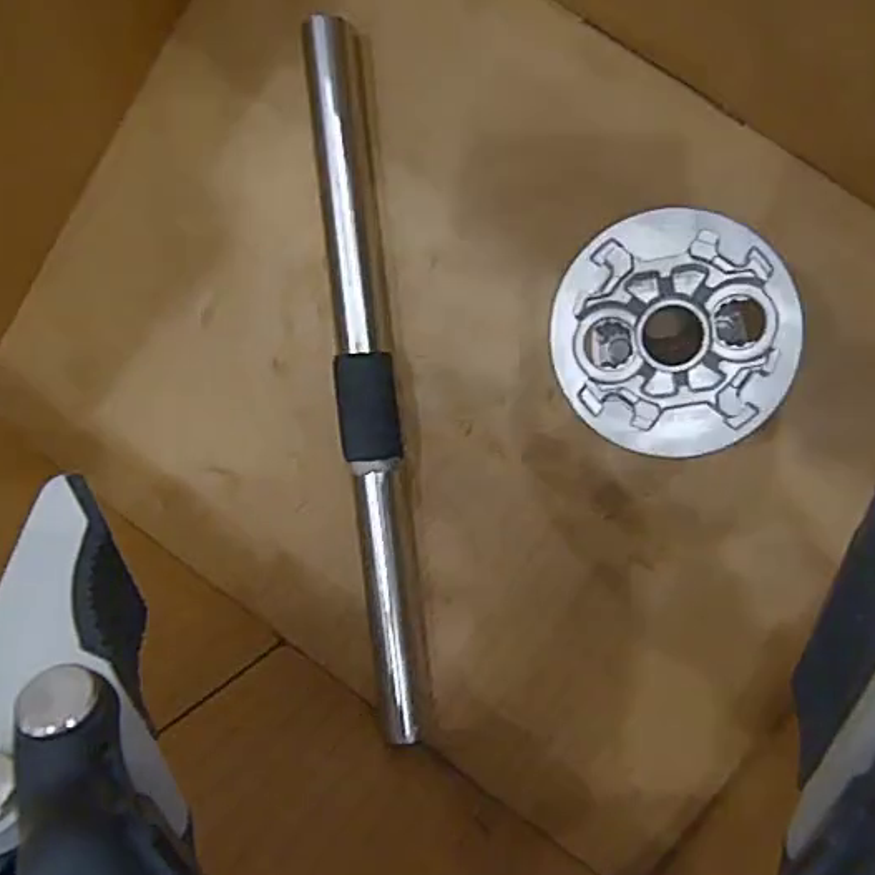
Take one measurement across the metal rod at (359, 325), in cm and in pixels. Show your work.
Actual size ≈ 22.7 cm
Endpoints: (327, 14), (403, 744)
Size in pixels = √((403 - 327)² + (744 - 14)²) = 734 px
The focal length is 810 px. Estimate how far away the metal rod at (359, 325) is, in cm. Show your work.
Depth = focal length · actual size / size in pixels = 810 · 22.7 / 734 = 25.1 cm
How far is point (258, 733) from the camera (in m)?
0.230
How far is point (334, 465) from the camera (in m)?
0.265
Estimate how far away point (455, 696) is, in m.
0.263
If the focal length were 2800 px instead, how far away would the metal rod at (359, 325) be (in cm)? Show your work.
Depth = focal length · actual size / size in pixels = 2800 · 22.7 / 734 = 86.6 cm
